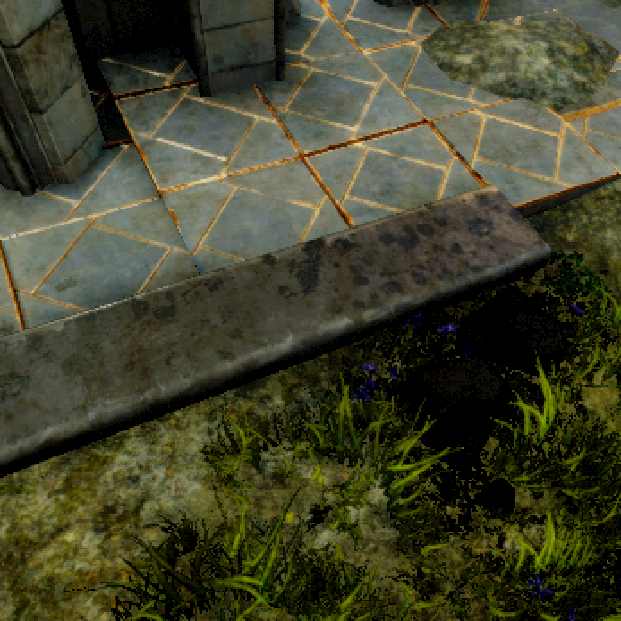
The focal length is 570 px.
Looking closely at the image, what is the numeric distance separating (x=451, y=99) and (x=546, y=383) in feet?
9.25

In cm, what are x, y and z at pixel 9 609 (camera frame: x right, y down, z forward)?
(-136, 137, 255)

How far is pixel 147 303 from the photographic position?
3.40 metres

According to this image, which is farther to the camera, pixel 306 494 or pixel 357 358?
pixel 357 358

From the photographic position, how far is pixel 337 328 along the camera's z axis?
3.36 m

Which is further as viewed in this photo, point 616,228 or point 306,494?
point 616,228

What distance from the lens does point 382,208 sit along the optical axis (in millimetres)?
4099

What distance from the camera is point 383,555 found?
107 inches

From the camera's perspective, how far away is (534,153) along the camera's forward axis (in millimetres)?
4531

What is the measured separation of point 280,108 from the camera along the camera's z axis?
472cm

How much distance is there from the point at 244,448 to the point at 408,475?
86 cm

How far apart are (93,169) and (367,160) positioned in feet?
6.46

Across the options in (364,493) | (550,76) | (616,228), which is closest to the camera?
(364,493)

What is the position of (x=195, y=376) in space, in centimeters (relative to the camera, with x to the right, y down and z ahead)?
(-61, 37, 312)

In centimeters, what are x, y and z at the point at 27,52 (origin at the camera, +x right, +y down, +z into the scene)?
(-158, -143, 352)

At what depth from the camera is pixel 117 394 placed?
3032 mm

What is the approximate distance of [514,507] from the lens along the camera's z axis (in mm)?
2918

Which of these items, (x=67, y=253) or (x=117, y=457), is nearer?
(x=117, y=457)

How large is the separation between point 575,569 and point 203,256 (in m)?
2.80

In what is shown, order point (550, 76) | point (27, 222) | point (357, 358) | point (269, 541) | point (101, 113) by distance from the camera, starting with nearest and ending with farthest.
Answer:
point (269, 541)
point (357, 358)
point (27, 222)
point (101, 113)
point (550, 76)

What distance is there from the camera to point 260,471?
304 cm

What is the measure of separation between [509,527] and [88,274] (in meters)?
2.88

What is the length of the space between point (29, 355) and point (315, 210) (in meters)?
2.02
